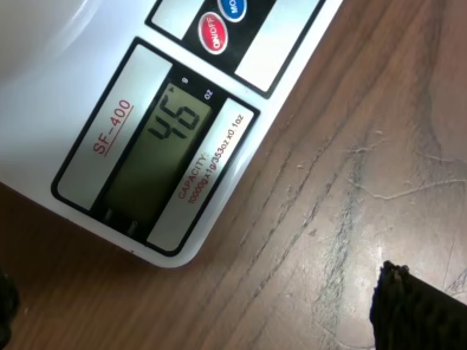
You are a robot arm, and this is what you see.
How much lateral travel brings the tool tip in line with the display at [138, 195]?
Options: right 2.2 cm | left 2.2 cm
left 2.2 cm

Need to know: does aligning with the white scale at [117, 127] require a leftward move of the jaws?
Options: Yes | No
Yes

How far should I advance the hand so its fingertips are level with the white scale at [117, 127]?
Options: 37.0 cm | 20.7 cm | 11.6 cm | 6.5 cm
6.5 cm

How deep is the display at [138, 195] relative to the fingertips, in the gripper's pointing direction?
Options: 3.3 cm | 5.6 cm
5.6 cm

